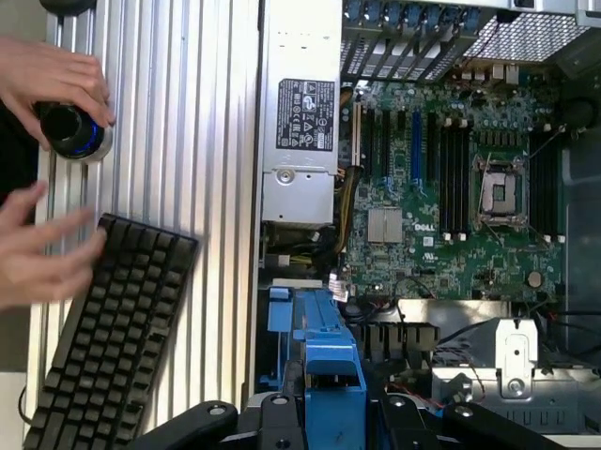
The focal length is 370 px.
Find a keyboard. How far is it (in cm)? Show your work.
Location: (92, 397)
Edges: (64, 329), (158, 360)
Apparent span = √((158 − 64)² + (360 − 329)²) = 99 px
Actual span ≈ 11.8 cm
Depth = focal length × actual span ÷ apparent span = 370 × 11.8 ÷ 99 = 44.1 cm
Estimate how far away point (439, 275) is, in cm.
48.0
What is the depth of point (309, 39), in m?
0.333
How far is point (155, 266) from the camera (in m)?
0.443
